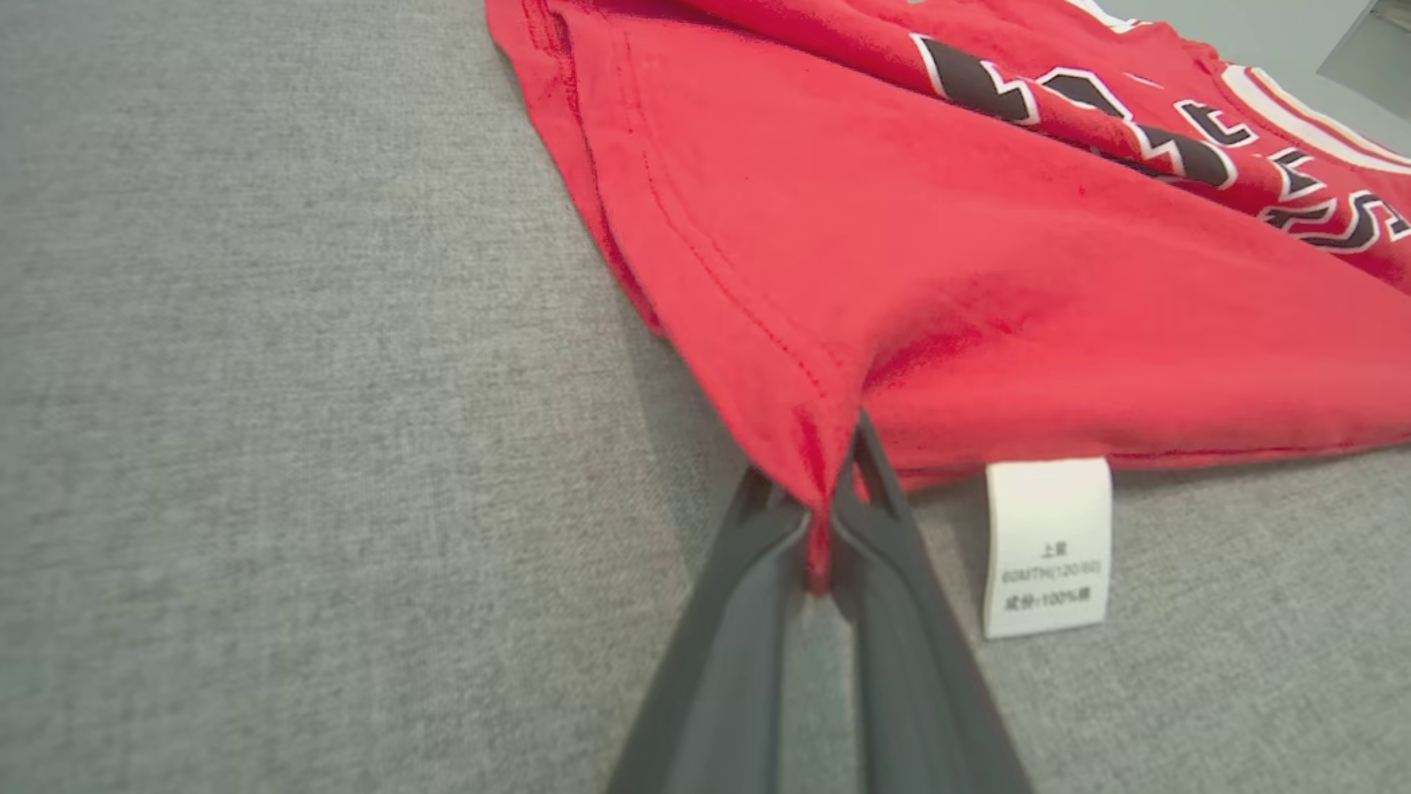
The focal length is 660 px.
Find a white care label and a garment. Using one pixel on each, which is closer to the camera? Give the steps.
White care label: at (1046, 593), depth ≈ 11.8 cm
Garment: at (980, 219), depth ≈ 18.1 cm
Depths: 11.8 < 18.1
Answer: white care label
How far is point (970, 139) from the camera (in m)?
0.21
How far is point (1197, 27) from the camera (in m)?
0.85
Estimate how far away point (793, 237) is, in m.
0.16
